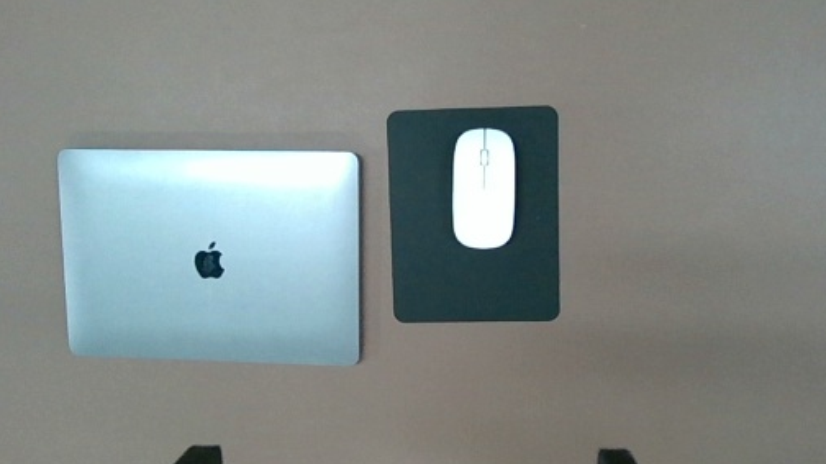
**Question:** Determine which object is narrower in real life: the silver laptop or the white mouse.
**Answer:** the white mouse

**Question:** i want the white mouse at (485, 161) where the silver laptop at (208, 254) is. how far left/right, up/down and forward/back in camera terms? [cm]
**Answer:** 27.6cm to the left; 9.0cm down; 3.1cm forward

